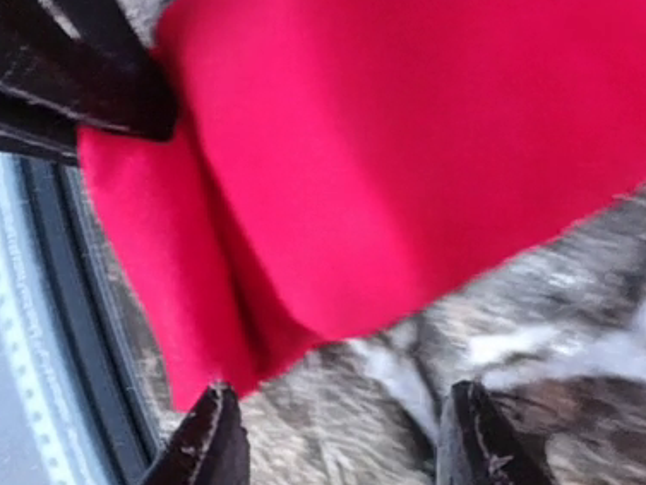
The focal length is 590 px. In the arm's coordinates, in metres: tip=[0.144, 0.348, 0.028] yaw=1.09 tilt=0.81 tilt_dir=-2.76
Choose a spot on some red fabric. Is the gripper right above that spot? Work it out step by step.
Red fabric: at (508, 2)
Where the gripper would land: (423, 375)
Gap right in the picture ≈ 0.016 m
Gap up in the picture ≈ 0.059 m
Picture right, in the arm's axes = (cos(yaw), sin(yaw)) = (cos(1.09), sin(1.09)) = (0.462, 0.887)
Picture up, in the arm's axes = (-sin(yaw), cos(yaw)) = (-0.887, 0.462)
Move = gap right × picture right + gap up × picture up = 0.016 × (0.462, 0.887) + 0.059 × (-0.887, 0.462) = (-0.045, 0.041) m
Goal = tip + move = (0.144, 0.348) + (-0.045, 0.041) = (0.099, 0.389) m
Length of the move = √((-0.045)² + 0.041²) = 0.061 m
Lined up (within 0.02 m)? 0.061 ≥ 0.02, so no
